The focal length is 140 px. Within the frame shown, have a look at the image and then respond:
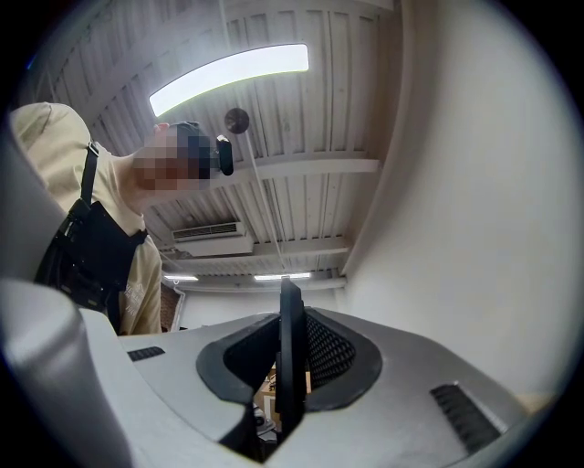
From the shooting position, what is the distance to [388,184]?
53.11 inches

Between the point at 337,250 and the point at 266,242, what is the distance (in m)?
1.401

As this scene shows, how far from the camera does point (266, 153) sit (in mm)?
1469

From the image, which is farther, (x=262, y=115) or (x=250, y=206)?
(x=250, y=206)

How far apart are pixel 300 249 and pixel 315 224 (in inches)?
21.50

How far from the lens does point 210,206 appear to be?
2014 millimetres

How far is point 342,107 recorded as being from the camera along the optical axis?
1086 millimetres

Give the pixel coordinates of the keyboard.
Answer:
(290, 352)

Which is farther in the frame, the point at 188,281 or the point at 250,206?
the point at 188,281

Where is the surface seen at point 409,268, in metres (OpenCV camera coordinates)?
(1.160, 0.350, 1.146)

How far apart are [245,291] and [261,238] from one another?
169.1cm

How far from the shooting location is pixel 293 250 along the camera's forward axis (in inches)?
102.33

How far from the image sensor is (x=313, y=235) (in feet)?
8.733

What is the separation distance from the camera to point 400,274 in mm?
1289

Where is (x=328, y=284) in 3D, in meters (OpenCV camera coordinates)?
(0.831, 1.230, 3.176)

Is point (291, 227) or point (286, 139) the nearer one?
point (286, 139)

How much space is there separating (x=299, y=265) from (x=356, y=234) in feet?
6.039

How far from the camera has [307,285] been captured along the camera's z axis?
125.96 inches
